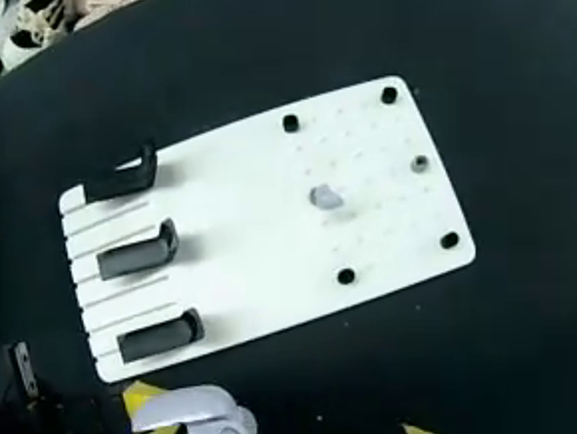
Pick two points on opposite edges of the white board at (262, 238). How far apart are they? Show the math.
Real size ≈ 16.0 cm
Edge pixels: (225, 125), (292, 326)
Size in pixels = √((292 - 225)² + (326 - 125)²) = 212 px
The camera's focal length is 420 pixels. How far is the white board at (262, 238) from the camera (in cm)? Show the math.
Depth = focal length · real size / size in pixels = 420 · 16.0 / 212 = 31.7 cm
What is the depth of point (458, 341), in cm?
29.2
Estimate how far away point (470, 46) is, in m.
0.31
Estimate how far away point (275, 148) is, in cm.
30.4
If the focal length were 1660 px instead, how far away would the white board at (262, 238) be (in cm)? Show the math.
Depth = focal length · real size / size in pixels = 1660 · 16.0 / 212 = 125.3 cm
